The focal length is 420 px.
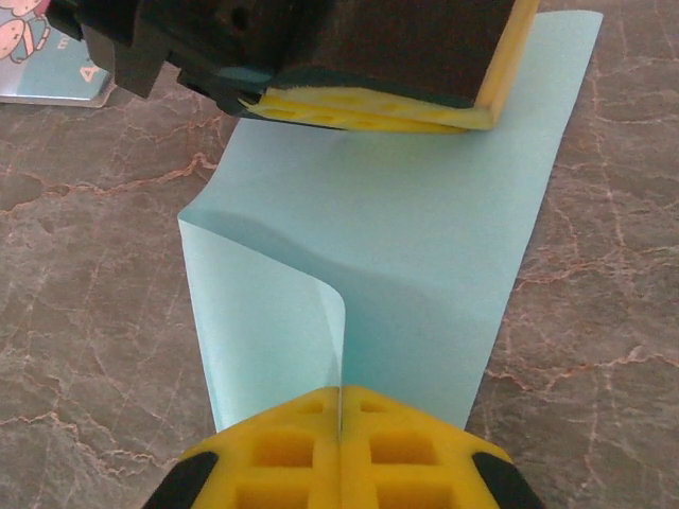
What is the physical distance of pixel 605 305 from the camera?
94mm

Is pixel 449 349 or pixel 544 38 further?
pixel 544 38

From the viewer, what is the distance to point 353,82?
0.220 feet

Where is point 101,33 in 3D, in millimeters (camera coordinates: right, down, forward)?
(-41, -37, 70)

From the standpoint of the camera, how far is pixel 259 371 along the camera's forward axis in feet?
0.36

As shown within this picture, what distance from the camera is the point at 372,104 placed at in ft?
0.28

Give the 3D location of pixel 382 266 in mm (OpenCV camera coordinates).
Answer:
(10, 4, 111)

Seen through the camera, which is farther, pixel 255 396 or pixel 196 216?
pixel 196 216

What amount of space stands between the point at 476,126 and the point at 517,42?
2.5cm

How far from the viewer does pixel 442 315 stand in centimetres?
10.3

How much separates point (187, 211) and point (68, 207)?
52 millimetres

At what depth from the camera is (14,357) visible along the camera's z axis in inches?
5.27

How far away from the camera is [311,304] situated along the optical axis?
0.11 metres

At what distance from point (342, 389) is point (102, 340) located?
0.09 meters

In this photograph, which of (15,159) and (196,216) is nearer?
(196,216)

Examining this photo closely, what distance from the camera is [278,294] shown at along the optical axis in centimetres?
11.5

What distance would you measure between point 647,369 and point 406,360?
2.03 inches

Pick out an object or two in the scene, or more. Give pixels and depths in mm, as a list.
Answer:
- worktop (96, 318): 130 mm
